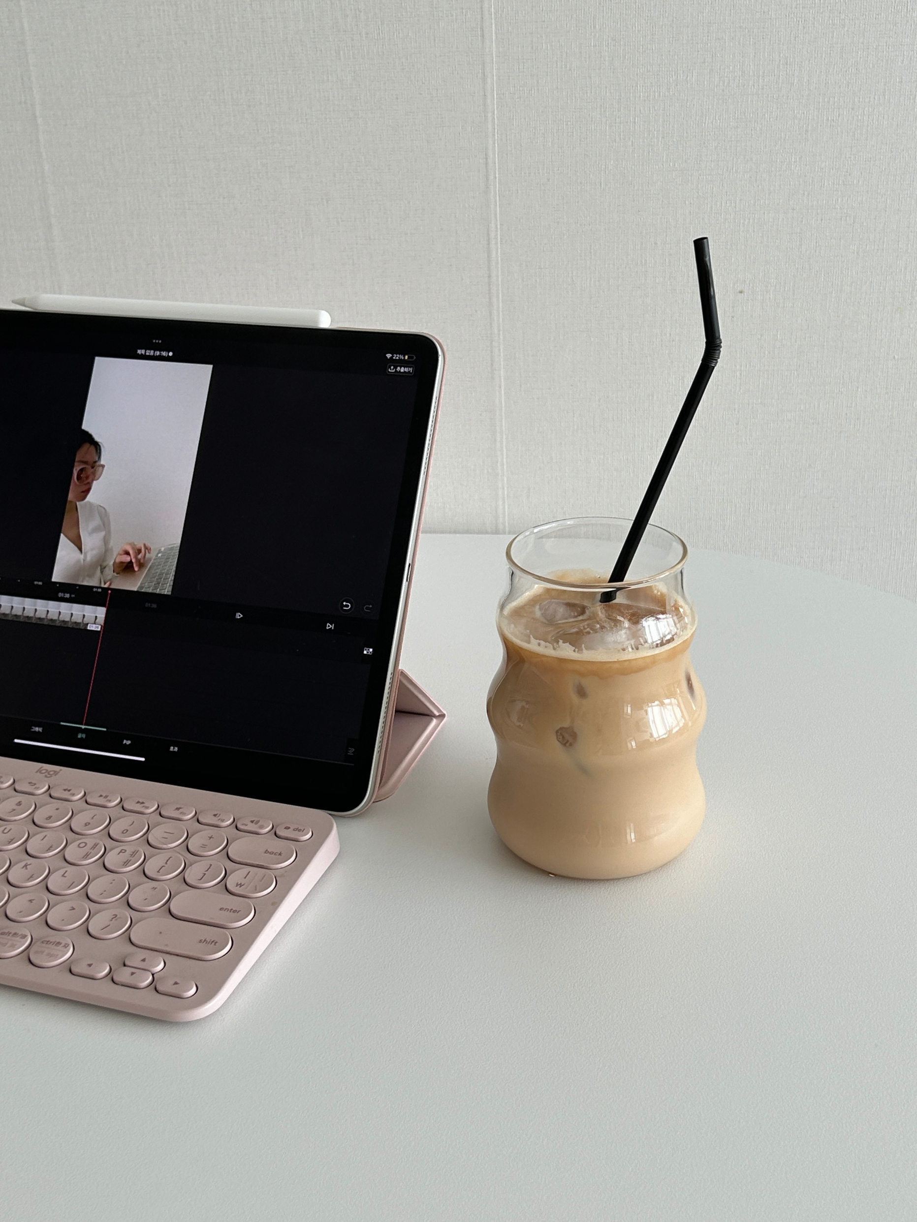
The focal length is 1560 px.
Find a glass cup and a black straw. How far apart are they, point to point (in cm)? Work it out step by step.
Glass cup: at (594, 704), depth ~ 55.4 cm
Black straw: at (682, 415), depth ~ 53.9 cm
Difference in the image plane ~ 10.5 cm
Depth difference = 55.4 - 53.9 = 1.5 cm
Straight-line distance = sqrt(difference in the image plane**2 + depth difference**2) = sqrt(10.5**2 + 1.5**2) = 10.6 cm
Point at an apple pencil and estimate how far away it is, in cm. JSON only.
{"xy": [177, 311], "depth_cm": 66.2}
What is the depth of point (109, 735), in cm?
63.6
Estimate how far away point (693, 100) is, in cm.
87.7
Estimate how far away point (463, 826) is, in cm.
60.9
